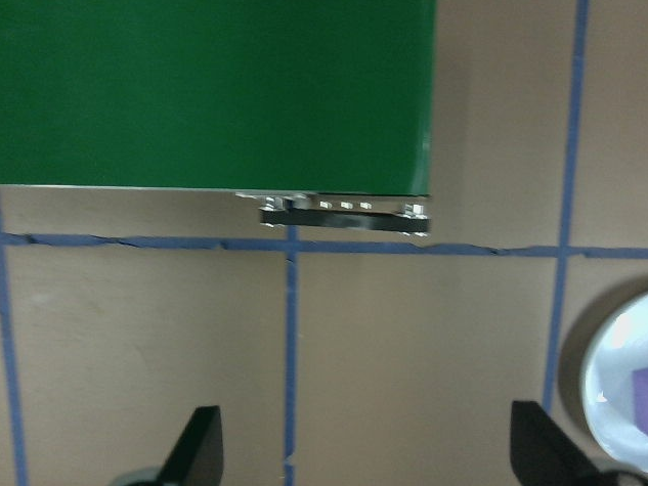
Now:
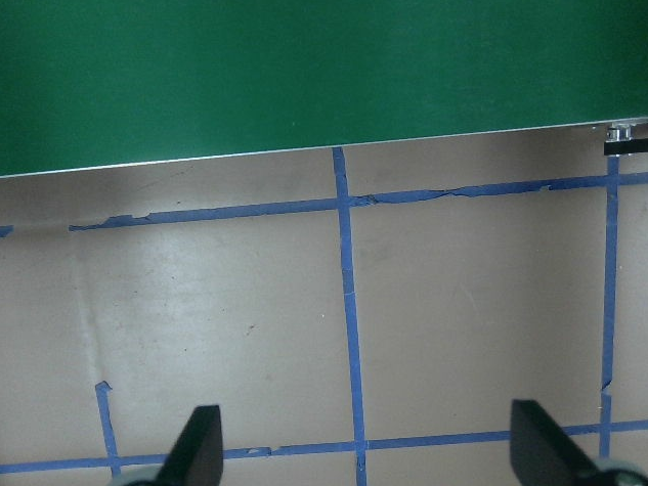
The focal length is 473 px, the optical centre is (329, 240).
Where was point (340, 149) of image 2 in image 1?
out of view
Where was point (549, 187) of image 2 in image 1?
[224, 246]
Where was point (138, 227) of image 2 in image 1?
out of view
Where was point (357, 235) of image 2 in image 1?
[11, 278]
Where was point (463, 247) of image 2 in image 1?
[131, 300]
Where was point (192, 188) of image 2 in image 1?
out of view
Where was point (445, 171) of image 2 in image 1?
[111, 217]
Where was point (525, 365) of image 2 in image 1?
hidden
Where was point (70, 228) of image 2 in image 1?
out of view
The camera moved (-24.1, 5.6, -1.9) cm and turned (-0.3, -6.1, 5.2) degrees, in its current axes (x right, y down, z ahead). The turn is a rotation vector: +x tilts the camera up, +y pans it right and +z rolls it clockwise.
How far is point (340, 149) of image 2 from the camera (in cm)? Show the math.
In image 1: out of view, so can't triangulate
Depth by eye ≈ 41.9 cm
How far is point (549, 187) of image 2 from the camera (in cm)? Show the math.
In image 1: (224, 246)
Lens distortion: small
Corrected for the turn = (224, 246) rotated by (0.3, 6.1, -5.2) degrees = (277, 251)
Shift in x = 277 - 549 = -272 px
Pixels from centre = 277 - 329 = -52 px
Depth = (focal length × move right - pixels from centre × move ahead) / shift = (473 × (-24.1) - (-52) × (-1.9)) / (-272) = (-11399.3 - 98.8) / (-272) = -11498.1 / (-272) = 42.3 cm
